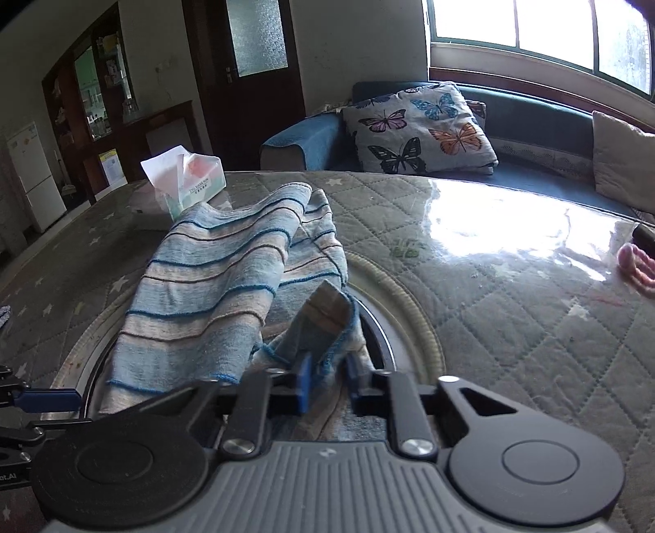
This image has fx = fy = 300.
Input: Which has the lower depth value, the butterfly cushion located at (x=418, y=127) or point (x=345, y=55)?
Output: The butterfly cushion located at (x=418, y=127), by the look of it.
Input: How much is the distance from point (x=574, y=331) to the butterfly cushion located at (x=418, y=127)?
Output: They're about 123.8 cm apart.
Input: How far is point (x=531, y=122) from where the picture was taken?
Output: Around 115.0 cm.
